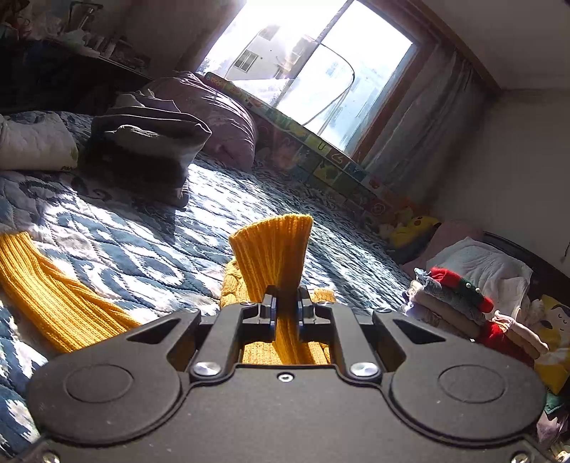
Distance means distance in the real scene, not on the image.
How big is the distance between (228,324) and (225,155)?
1.224m

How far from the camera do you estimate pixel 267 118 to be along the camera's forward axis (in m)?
1.668

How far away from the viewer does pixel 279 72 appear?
161.6 cm

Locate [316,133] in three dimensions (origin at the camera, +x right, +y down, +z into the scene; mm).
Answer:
(214, -672, 1768)

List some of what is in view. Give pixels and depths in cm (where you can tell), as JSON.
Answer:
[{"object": "yellow soft toy", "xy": [413, 228], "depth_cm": 181.5}, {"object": "purple pillow", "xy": [217, 118], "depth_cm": 115.3}, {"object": "bed", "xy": [135, 242], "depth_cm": 31.0}, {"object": "bright window", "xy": [320, 82]}, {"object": "mustard-yellow knitted sweater", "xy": [234, 285], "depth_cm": 34.6}]

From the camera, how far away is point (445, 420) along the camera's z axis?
0.123ft

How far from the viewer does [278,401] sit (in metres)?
0.051

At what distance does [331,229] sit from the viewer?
4.234 feet

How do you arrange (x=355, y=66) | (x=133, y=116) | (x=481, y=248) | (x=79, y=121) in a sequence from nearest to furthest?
(x=133, y=116)
(x=79, y=121)
(x=481, y=248)
(x=355, y=66)

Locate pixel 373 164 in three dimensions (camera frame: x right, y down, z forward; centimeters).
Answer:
(63.7, -47.3, 183.1)

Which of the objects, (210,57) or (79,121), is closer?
(79,121)

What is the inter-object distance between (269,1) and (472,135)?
1978mm

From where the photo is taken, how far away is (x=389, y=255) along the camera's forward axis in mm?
1720

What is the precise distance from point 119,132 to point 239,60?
1.508 metres

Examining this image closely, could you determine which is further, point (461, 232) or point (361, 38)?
point (361, 38)

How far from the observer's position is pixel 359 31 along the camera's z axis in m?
1.592

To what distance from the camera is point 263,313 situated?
103 millimetres

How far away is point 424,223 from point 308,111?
3.811 ft
